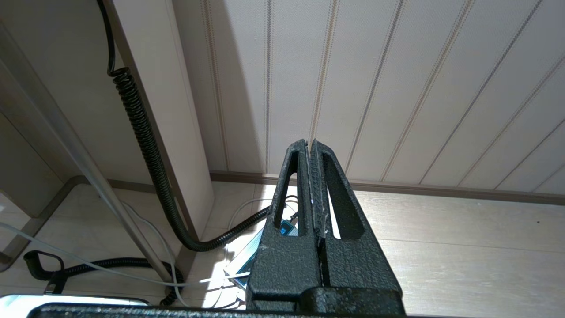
Q1. What's the z-distance of the spot at x=307, y=71 from the camera? Answer in m.
A1. 0.617 metres

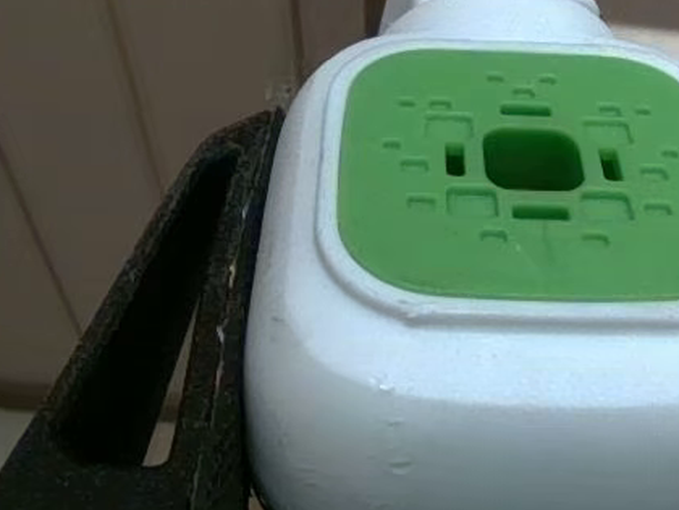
Q2. What's the z-distance of the spot at x=671, y=97 from the camera? Answer in m.
A2. 0.102 metres

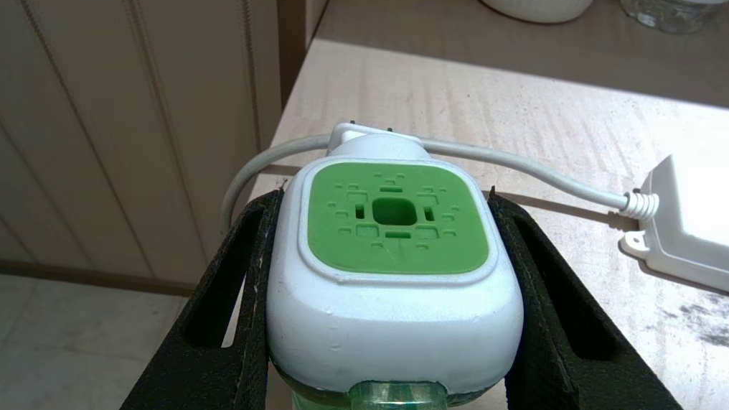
Q3. What's the z-distance of the spot at x=121, y=302 from the camera? Answer in m.
A3. 0.948 metres

